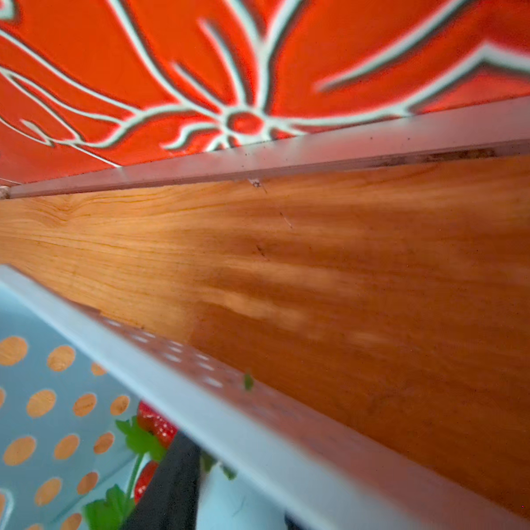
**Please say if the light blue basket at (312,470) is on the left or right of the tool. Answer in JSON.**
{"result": "right"}

